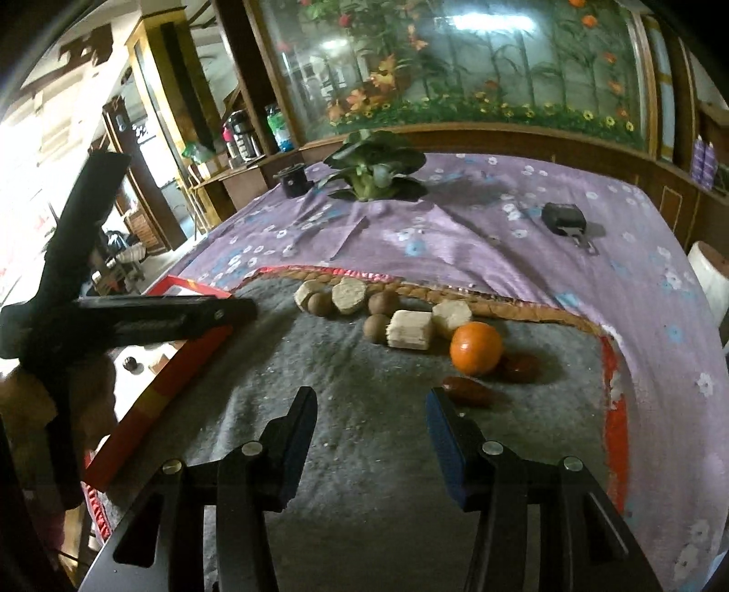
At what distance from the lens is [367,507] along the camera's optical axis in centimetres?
13.5

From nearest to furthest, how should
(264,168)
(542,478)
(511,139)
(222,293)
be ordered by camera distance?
(542,478) < (222,293) < (511,139) < (264,168)

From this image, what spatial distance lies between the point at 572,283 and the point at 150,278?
3.748m

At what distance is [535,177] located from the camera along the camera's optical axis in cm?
38.2

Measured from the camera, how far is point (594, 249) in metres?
0.233

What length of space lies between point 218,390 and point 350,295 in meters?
0.143

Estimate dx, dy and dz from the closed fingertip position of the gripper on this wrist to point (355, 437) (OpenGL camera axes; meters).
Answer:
(-0.008, -0.035, -0.038)

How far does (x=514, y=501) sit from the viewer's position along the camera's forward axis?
52 millimetres

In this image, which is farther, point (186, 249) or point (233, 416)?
point (186, 249)

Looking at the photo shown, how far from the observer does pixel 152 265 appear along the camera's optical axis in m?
2.962

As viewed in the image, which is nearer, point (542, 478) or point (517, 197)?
point (542, 478)

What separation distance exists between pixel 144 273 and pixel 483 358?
13.613 ft

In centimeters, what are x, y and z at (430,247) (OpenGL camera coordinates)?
(6.6, 7.9, -28.1)

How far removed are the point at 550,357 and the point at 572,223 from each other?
197 mm

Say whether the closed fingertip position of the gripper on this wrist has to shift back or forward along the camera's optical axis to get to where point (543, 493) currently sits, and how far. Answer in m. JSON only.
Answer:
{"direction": "back", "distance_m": 0.071}

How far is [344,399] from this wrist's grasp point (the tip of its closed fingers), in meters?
0.064

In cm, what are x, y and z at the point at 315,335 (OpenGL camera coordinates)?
(-4.4, -1.0, -23.7)

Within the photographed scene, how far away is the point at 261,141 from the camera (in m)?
1.347

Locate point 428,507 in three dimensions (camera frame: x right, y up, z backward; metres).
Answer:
(0.033, -0.100, -0.128)

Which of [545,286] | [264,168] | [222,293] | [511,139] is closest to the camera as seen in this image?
[545,286]

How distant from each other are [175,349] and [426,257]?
292 mm

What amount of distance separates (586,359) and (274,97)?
6.252ft

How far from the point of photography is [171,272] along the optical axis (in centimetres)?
44.9

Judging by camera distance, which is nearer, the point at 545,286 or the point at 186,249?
the point at 545,286

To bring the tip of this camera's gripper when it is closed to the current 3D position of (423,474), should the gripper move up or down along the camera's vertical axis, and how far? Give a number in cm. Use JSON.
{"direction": "down", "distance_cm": 4.9}

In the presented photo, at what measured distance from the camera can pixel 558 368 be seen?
157 mm

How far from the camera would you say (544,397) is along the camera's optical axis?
0.149 metres
